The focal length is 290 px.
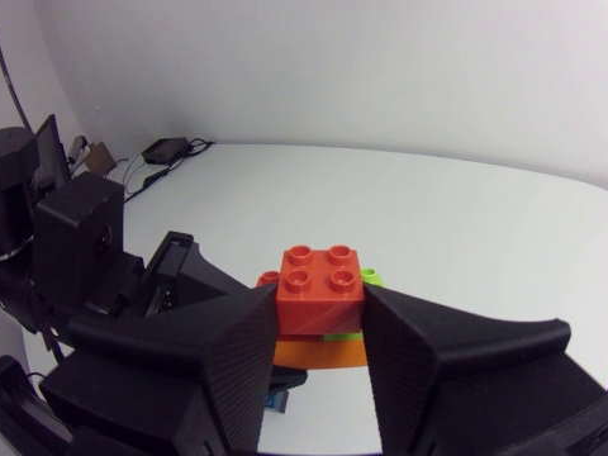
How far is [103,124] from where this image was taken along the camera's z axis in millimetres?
1545

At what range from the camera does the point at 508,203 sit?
42.7 centimetres

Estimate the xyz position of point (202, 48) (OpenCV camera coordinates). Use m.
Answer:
(-0.322, -0.538, 0.717)

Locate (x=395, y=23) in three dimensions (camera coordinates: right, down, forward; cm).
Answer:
(17.1, -39.4, 43.3)

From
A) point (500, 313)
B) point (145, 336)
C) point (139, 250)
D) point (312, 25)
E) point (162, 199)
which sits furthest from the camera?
point (162, 199)

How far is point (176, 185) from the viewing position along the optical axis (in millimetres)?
836

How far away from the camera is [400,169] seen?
584 mm

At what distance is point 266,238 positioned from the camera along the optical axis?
1.779 ft

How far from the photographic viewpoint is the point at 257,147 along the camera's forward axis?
2.800 ft

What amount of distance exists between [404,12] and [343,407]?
64.6 centimetres

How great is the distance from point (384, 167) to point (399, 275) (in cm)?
28.4

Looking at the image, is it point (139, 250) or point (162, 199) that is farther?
point (162, 199)

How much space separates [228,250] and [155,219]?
32.5 cm

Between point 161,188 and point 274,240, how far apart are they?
55.5 centimetres

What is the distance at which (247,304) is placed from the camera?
0.074 meters

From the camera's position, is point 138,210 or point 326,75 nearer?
point 326,75

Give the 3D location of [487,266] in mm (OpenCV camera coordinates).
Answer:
(268, 61, 362)

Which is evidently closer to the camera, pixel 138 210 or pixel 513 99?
pixel 513 99

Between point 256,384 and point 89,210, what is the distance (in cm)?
9.0

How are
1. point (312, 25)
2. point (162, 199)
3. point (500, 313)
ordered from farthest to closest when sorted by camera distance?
point (162, 199) > point (312, 25) > point (500, 313)

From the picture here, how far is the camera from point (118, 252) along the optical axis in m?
0.129

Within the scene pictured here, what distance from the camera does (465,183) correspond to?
0.495 meters

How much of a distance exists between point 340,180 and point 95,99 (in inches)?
69.53
